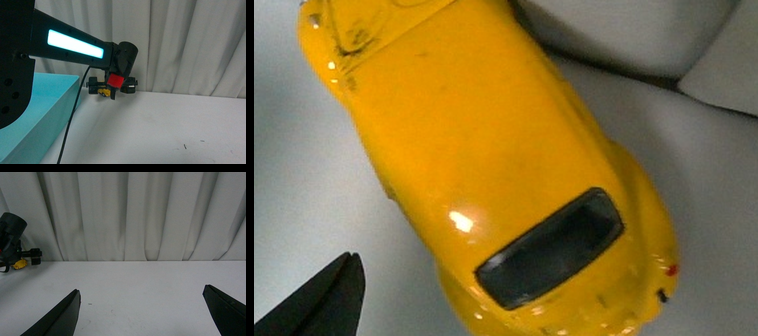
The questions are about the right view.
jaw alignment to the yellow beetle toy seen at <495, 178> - 1.3 centimeters to the left, then 2.0 centimeters up
